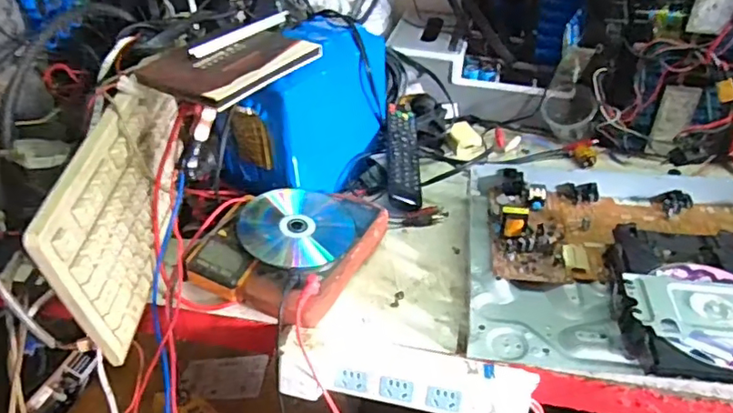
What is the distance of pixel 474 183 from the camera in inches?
26.18

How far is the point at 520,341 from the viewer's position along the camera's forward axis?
20.19 inches

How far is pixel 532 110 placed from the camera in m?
0.80

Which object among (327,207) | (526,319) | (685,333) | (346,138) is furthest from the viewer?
(346,138)

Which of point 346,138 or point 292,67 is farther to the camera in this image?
point 346,138

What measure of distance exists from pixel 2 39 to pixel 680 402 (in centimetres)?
78.9

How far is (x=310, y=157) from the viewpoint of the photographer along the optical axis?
62.6 centimetres

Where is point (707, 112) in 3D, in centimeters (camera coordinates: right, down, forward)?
(41.5, -11.4, 69.9)

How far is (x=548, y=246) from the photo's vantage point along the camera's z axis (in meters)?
0.58

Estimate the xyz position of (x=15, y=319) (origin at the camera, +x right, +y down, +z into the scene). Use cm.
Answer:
(-34.5, 11.1, 56.4)

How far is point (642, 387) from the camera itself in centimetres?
47.9

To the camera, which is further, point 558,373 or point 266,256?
point 266,256

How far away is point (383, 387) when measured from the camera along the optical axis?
0.52 meters

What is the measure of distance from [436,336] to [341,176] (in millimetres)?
244

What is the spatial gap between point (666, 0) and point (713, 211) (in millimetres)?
247

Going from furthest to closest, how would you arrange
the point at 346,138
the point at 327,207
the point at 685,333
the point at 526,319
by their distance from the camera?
the point at 346,138 > the point at 327,207 > the point at 526,319 > the point at 685,333

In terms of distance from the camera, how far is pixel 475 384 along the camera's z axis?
494mm

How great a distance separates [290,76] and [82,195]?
221 millimetres

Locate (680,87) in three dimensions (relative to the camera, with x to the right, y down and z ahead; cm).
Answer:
(37.5, -14.2, 68.7)

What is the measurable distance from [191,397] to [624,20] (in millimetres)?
738

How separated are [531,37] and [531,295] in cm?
40.6

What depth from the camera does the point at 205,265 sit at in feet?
1.79
